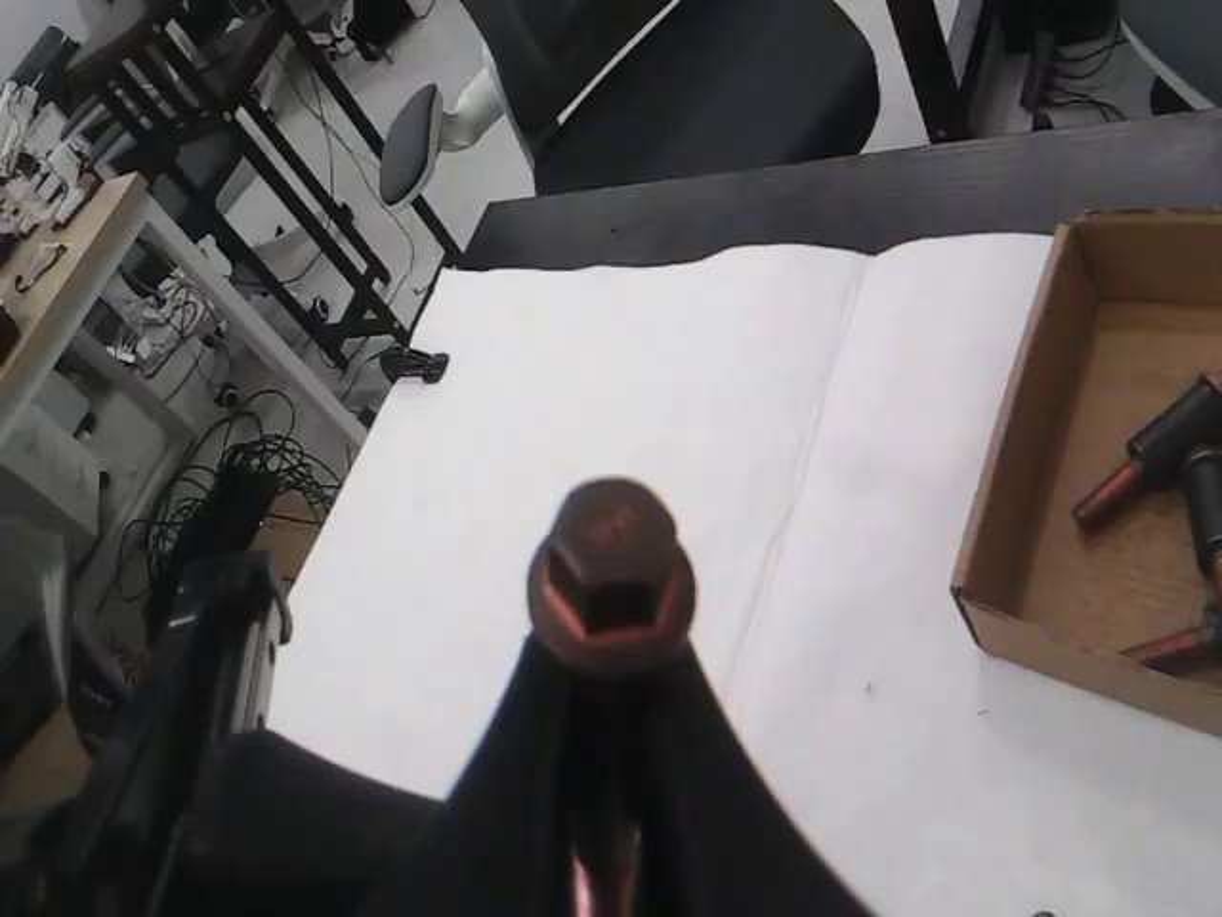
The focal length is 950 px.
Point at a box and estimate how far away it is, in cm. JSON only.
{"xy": [1127, 316], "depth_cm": 39.8}
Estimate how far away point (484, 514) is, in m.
0.547
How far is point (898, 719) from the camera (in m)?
0.358
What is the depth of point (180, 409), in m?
1.700
